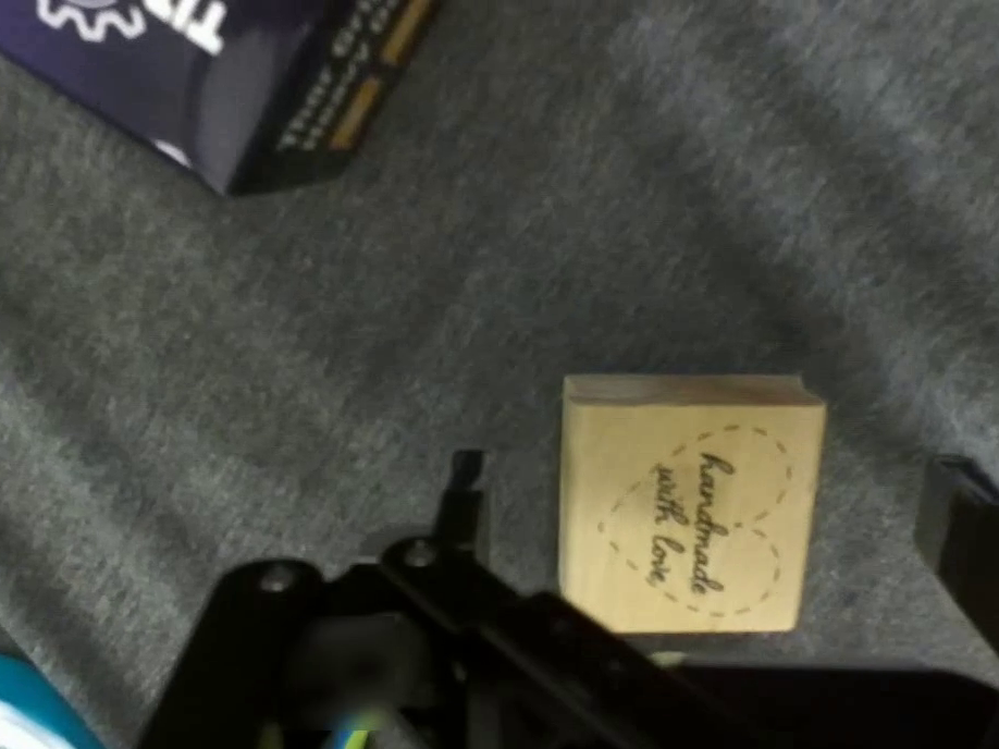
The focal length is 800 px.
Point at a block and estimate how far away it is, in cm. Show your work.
Position in the image: (690, 447)
Edges: (560, 504), (812, 504)
Size in pixels = 812 - 560 = 252 px
Real size ≈ 4.8 cm
Depth = focal length × real size / size in pixels = 800 × 4.8 / 252 = 15.2 cm
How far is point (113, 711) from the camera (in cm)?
19.2
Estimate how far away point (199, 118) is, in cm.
10.1
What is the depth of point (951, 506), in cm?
15.0
